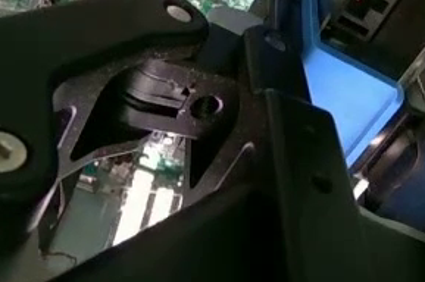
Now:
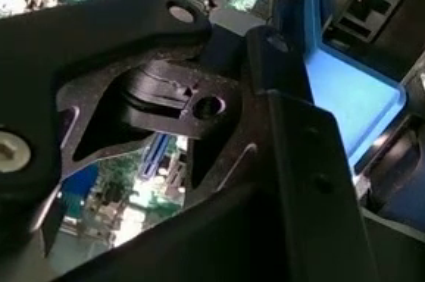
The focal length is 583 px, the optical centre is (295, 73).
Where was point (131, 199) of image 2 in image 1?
[141, 161]
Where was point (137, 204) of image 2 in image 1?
[147, 167]
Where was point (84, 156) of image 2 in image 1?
on the gripper
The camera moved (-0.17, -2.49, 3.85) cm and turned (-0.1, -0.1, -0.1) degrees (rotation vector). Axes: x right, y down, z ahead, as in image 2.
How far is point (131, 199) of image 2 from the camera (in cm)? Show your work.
Same point in image 1: (141, 161)
Lens distortion: small
With the camera's turn undone = (141, 161) rotated by (0.1, 0.1, 0.1) degrees = (142, 160)
Disparity in y = 160 - 199 = -39 px
Pixels from centre = 160 - 73 = 87 px
Depth = (focal length * move down - pixels from centre * move ahead) / disparity = (583 * (-2.49) - 87 * 3.85) / (-39) = (-1451.67 - 334.95) / (-39) = -1786.62 / (-39) = 45.8 cm
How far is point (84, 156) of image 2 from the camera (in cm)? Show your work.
Same point in image 1: it moves with the camera, so can't triangulate
Estimated depth ≈ 9.9 cm
